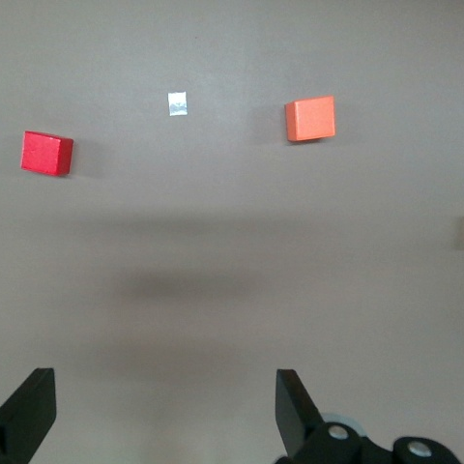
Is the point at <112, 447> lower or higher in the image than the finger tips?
Lower.

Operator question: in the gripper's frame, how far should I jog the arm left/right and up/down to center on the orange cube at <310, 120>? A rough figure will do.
Right 6 inches and up 7 inches.

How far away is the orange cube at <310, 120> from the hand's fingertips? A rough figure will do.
About 16 inches.

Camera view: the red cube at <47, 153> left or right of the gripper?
Left.

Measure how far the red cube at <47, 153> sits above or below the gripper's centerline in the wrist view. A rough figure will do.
Up 6 inches.

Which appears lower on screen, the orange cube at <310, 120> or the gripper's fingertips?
The gripper's fingertips.

